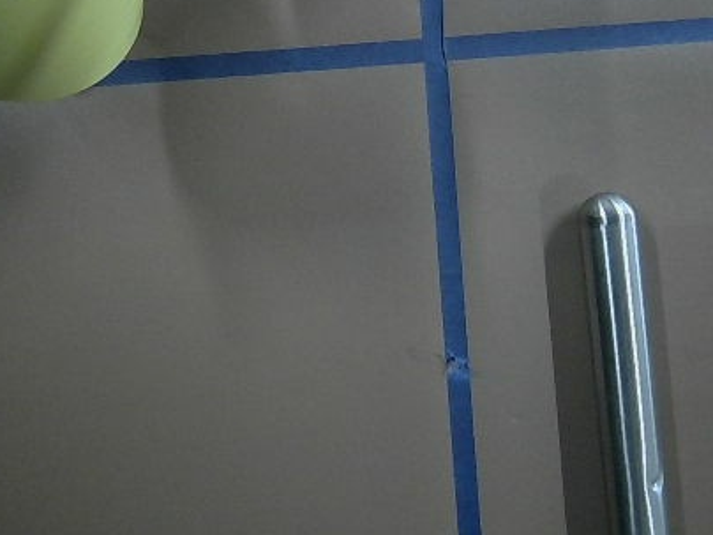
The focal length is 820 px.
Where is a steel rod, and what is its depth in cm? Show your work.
Position in the image: (625, 399)
Opposite edges: (603, 405), (656, 399)
Apparent span = √((656 - 603)² + (405 - 399)²) = 53 px
Physical span ≈ 2.1 cm
Distance = focal length × physical span / apparent span = 820 × 2.1 / 53 = 32.5 cm
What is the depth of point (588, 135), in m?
0.342
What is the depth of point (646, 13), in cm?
34.0
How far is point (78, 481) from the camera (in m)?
0.343
